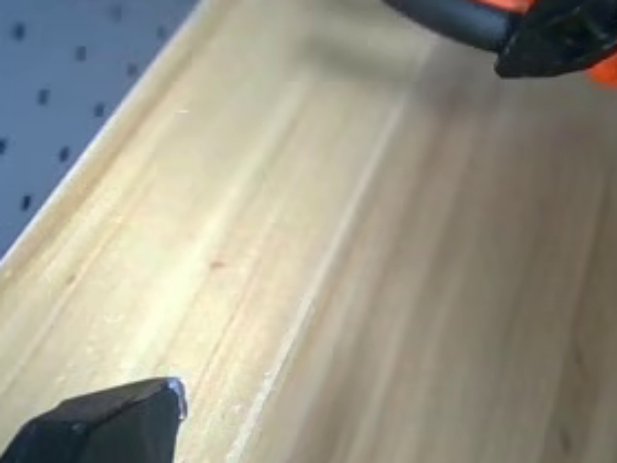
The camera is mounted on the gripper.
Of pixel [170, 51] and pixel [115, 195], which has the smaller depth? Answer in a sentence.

I'd say pixel [115, 195].

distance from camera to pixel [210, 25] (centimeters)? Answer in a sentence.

The camera is 35.6cm from pixel [210, 25].

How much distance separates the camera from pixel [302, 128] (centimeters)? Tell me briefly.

31.9cm, roughly.

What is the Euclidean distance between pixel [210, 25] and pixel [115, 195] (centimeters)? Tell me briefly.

~9.4cm

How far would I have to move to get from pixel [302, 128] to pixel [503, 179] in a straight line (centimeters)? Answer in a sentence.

It's about 7.4cm.

